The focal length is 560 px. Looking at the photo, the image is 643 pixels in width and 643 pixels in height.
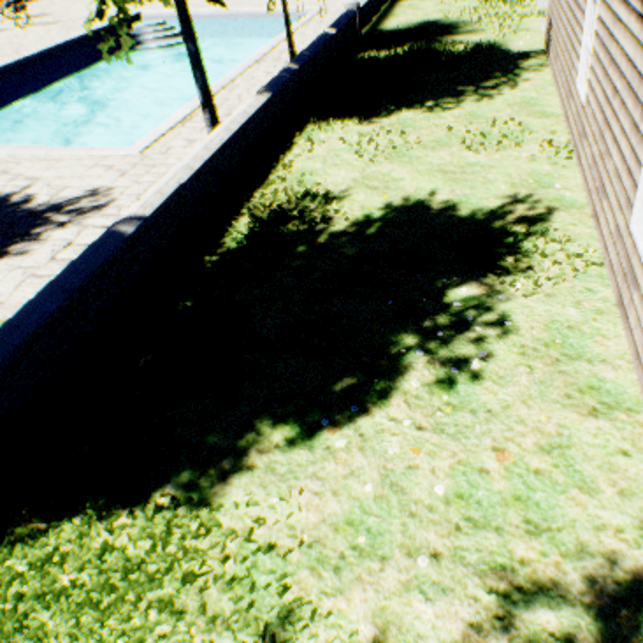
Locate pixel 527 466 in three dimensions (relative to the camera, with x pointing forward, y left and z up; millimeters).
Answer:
(4593, -1784, -1232)

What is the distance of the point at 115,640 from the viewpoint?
4.14m

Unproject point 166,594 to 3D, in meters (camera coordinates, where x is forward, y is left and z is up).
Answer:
(4.33, 1.04, -1.93)

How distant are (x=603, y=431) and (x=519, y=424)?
75 cm

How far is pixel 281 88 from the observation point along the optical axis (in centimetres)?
1170

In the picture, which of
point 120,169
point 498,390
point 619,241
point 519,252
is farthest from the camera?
point 120,169

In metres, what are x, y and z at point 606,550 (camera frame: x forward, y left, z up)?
(3.92, -2.13, -1.70)

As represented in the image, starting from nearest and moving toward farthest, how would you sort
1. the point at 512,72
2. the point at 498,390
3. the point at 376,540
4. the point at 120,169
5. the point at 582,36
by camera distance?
the point at 376,540 < the point at 498,390 < the point at 582,36 < the point at 120,169 < the point at 512,72

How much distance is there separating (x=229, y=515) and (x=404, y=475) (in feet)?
4.76

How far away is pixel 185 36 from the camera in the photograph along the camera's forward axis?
1043 cm

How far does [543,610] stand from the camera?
12.2 feet

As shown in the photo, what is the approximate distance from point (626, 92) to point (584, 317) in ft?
8.52

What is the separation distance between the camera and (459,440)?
4933mm

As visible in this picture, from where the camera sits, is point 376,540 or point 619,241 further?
point 619,241

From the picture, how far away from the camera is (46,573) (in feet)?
15.1

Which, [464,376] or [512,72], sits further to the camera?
[512,72]

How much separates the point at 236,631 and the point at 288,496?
106cm

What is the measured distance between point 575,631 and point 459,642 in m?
0.77

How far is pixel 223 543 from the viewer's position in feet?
14.9

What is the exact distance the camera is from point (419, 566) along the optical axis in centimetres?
413

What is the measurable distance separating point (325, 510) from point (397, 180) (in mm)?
6178

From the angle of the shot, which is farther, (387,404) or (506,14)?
(506,14)

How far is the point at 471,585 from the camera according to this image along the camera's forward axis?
12.9 ft
